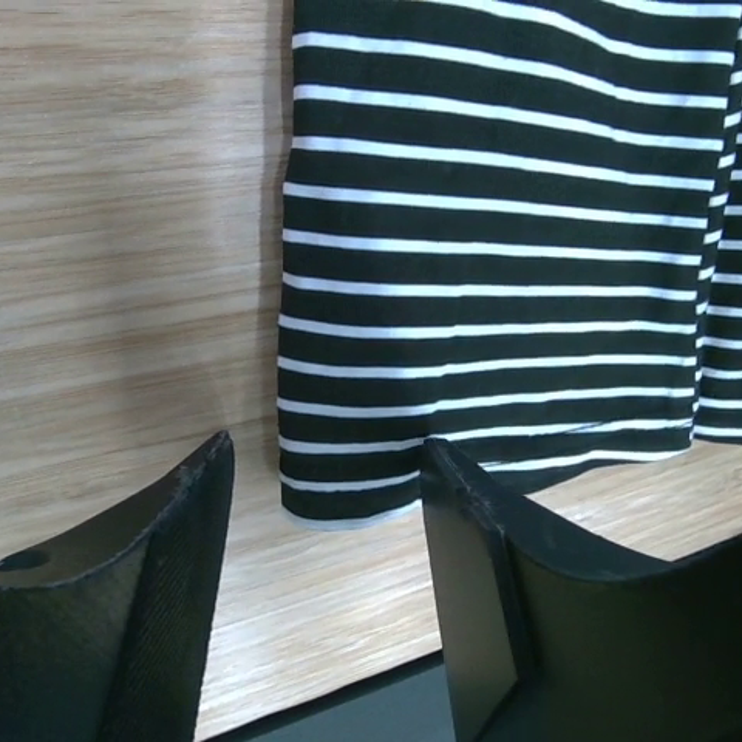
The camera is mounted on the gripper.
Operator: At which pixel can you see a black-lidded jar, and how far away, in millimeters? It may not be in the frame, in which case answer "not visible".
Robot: not visible
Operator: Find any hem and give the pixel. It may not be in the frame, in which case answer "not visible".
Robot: (351, 504)
